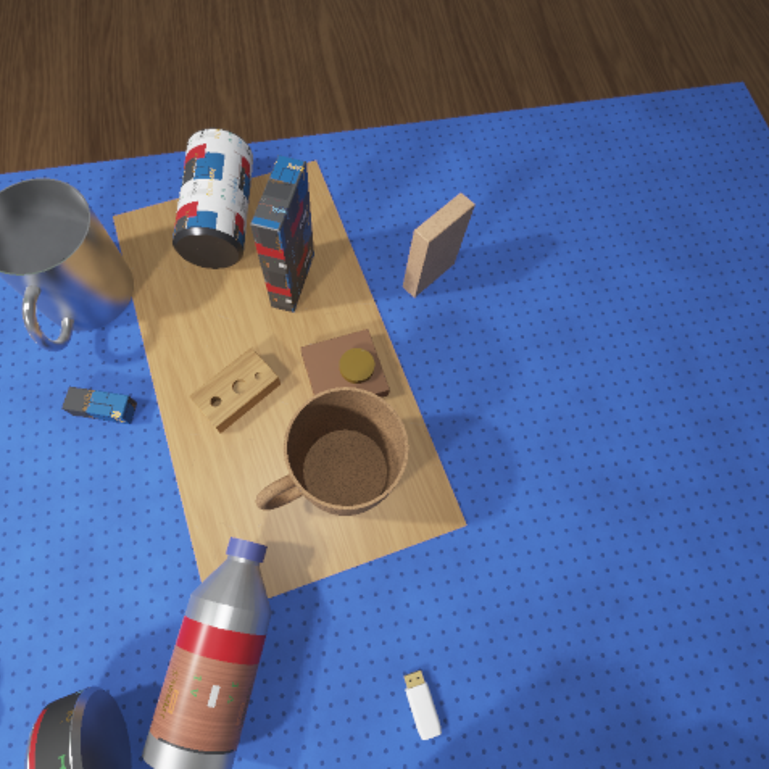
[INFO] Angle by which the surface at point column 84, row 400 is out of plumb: 90°
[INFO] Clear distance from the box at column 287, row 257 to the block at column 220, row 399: 53mm
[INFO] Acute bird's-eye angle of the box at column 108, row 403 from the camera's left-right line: 8°
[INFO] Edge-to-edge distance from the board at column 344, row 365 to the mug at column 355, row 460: 15mm
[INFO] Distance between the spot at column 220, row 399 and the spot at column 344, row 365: 115mm
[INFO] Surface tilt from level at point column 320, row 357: 0°
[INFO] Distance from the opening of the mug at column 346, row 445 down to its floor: 92mm
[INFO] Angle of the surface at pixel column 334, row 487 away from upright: 90°
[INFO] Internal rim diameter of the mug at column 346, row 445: 85mm
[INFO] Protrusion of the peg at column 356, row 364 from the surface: 8mm
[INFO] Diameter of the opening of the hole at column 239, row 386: 14mm
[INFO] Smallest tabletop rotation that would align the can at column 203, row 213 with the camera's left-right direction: 90°
